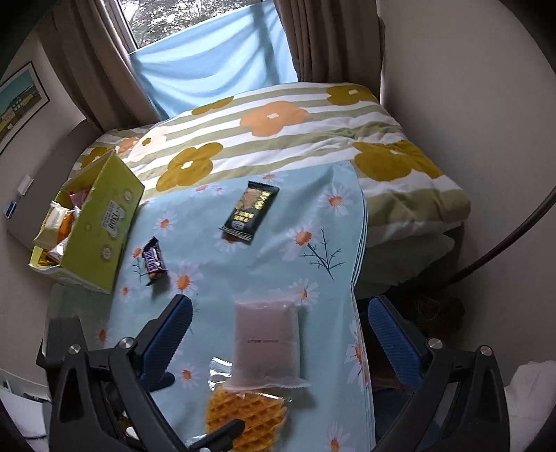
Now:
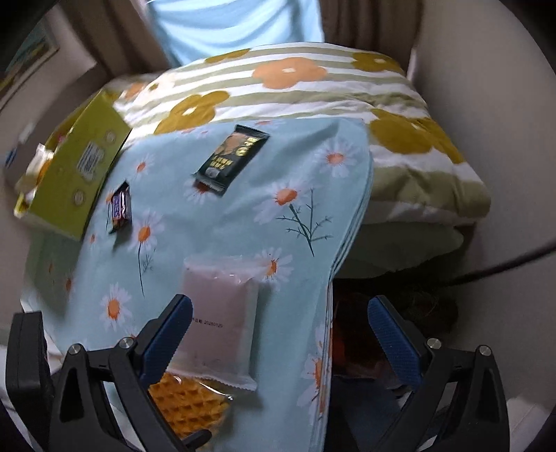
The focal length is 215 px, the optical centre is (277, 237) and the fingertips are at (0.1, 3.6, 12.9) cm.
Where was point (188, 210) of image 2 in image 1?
[222, 258]
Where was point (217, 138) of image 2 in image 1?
[234, 194]
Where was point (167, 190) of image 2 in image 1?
[197, 242]
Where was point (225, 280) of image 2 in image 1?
[273, 307]
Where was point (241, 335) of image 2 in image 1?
[292, 346]
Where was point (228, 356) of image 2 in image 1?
[285, 363]
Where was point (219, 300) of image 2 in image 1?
[271, 322]
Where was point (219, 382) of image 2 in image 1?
[279, 388]
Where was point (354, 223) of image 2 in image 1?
[360, 249]
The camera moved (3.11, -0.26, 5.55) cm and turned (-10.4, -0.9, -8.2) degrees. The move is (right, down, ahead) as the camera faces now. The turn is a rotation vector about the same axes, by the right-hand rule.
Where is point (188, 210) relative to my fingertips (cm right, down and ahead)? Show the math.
Match in image 1: (222, 258)
Lens distortion: too large to triangulate
Depth ~ 22.1 cm
Right of the camera ~ -9.9 cm
Down from the camera ~ -2.9 cm
Offset = (right, down, depth) - fingertips = (-9.9, -2.9, 22.1) - (0.1, 3.6, 12.9) = (-10.0, -6.5, 9.2) cm
Between the fingers? no
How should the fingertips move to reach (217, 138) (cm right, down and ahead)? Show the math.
Match in image 1: (234, 194)
Lens distortion: too large to triangulate
Depth ~ 26.2 cm
Right of the camera ~ -8.2 cm
Down from the camera ~ -13.4 cm
Offset = (right, down, depth) - fingertips = (-8.2, -13.4, 26.2) - (0.1, 3.6, 12.9) = (-8.3, -17.0, 13.3) cm
Between the fingers? no
